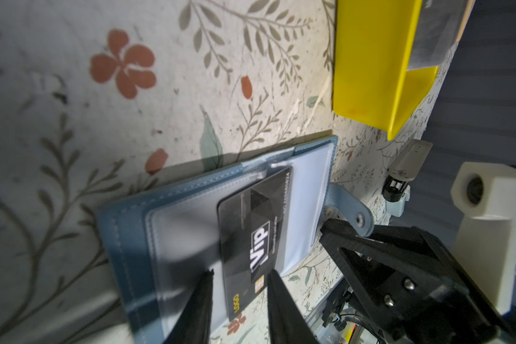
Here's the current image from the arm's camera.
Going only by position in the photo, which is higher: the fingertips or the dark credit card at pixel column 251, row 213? The dark credit card at pixel column 251, row 213.
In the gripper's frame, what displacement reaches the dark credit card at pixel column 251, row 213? Right by 0.7cm / up by 2.4cm / forward by 1.8cm.
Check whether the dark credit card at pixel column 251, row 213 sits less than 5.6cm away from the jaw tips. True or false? True.
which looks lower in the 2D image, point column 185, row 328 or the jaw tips Point column 185, row 328.
